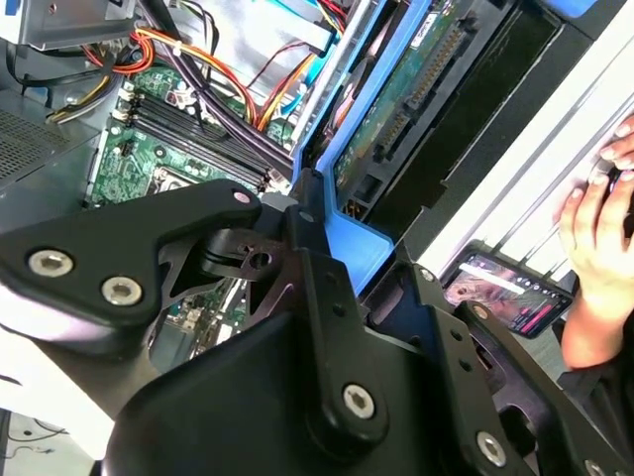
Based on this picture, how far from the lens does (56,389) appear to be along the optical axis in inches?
2.52

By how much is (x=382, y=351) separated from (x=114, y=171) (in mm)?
381

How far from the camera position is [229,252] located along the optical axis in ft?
0.345

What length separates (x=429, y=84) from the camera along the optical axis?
0.121 metres

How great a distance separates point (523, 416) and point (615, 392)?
567 millimetres

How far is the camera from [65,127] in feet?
1.160

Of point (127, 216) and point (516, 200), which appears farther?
point (516, 200)

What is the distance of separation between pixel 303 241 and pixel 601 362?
601mm

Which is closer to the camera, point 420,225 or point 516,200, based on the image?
point 420,225

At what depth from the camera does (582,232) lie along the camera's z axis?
1.299 feet

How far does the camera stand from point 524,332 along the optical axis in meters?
0.495

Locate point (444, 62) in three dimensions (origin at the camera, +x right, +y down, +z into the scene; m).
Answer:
(0.039, -0.052, 0.117)

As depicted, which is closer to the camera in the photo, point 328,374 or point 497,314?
point 328,374

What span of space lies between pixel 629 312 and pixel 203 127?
51.3 centimetres

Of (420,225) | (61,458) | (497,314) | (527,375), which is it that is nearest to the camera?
(527,375)

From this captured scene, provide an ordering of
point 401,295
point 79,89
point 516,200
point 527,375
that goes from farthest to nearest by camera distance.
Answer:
point 516,200 → point 79,89 → point 401,295 → point 527,375

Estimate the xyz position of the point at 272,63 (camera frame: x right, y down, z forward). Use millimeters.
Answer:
(-39, -154, 351)

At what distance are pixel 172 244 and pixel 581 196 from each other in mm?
445

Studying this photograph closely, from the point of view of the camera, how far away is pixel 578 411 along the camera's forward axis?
3.65 inches

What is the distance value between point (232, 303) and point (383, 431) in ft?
1.097

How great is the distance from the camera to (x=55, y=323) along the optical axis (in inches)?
2.40

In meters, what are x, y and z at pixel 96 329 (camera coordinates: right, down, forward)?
(-0.035, 0.015, 0.061)

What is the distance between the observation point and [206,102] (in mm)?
292
